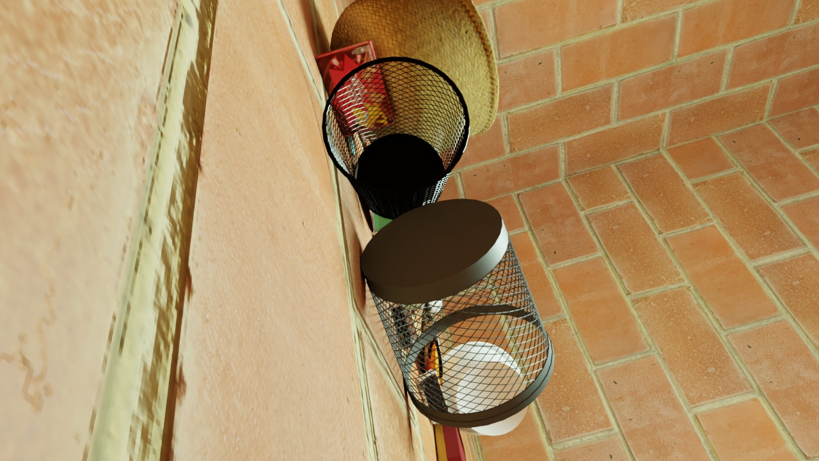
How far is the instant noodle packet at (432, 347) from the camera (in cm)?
120.8
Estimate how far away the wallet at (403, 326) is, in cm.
99.3
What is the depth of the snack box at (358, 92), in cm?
92.8
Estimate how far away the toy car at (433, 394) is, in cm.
104.1
